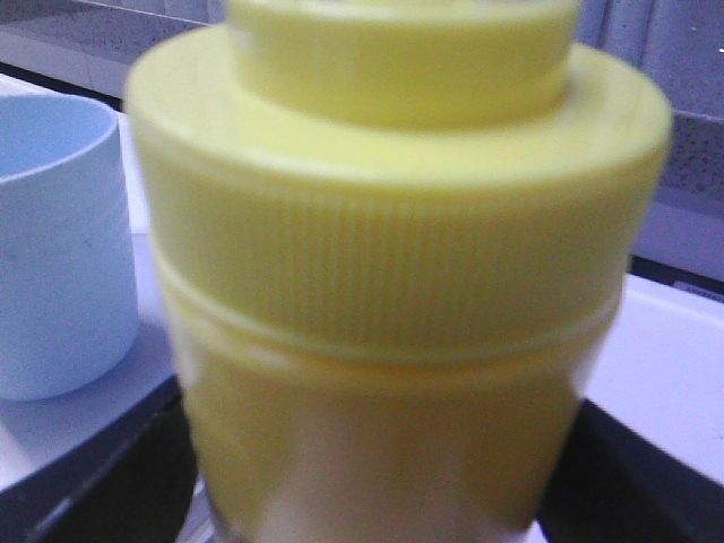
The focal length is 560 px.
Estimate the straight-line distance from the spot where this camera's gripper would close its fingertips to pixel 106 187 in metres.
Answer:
0.104

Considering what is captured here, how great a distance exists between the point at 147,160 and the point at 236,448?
4.2 cm

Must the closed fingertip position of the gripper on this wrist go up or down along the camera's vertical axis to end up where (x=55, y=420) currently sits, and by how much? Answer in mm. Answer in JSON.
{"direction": "down", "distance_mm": 20}

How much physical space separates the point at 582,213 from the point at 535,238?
0.090 ft

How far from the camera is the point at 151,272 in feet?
0.839

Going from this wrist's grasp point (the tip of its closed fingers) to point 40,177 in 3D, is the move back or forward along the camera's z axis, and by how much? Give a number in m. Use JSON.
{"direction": "forward", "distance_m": 0.026}

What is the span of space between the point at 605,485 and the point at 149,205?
0.265ft

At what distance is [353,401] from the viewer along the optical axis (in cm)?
6.6

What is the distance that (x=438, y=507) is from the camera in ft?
0.251

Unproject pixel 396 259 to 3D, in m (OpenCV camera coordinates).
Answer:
(0.004, 0.000, 0.063)

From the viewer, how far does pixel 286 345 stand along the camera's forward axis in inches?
2.65

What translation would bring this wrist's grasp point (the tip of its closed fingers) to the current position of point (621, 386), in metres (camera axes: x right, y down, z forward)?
(0.115, 0.025, 0.135)

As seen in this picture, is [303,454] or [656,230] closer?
[303,454]

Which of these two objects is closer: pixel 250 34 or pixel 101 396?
pixel 250 34

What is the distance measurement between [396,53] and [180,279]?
4.2 cm

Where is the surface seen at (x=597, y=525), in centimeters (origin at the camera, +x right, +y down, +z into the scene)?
(3.8, 4.2, 8.9)

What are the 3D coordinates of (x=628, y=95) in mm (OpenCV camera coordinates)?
(90, -54, 187)

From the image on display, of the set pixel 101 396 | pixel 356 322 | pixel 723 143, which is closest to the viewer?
pixel 356 322

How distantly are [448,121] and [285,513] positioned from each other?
61 millimetres

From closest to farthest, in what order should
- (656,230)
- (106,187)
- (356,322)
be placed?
1. (356,322)
2. (106,187)
3. (656,230)

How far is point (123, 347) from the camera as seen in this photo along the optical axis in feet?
0.645

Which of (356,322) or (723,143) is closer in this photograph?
(356,322)

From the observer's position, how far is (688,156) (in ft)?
0.905

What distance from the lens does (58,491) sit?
7.3cm

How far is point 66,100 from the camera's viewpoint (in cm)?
19.2

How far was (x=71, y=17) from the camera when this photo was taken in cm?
51.9

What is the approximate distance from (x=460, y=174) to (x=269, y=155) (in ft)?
0.077
